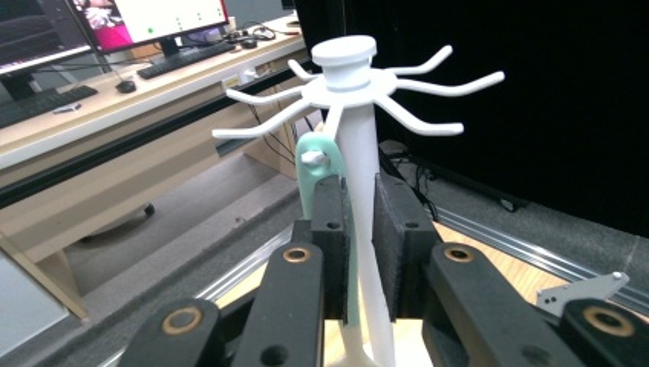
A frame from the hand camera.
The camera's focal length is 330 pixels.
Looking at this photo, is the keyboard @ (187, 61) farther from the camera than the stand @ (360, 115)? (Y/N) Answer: Y
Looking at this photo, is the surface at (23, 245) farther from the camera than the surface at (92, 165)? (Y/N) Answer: Y
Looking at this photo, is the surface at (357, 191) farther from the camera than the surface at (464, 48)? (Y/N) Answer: N
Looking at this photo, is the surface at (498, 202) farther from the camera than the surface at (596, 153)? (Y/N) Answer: Y
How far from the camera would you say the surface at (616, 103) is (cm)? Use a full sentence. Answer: From the viewpoint of this photo, the surface at (616, 103) is 90.1 cm away.
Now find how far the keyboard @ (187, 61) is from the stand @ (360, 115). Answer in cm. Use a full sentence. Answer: The distance separating the stand @ (360, 115) and the keyboard @ (187, 61) is roughly 154.6 cm.
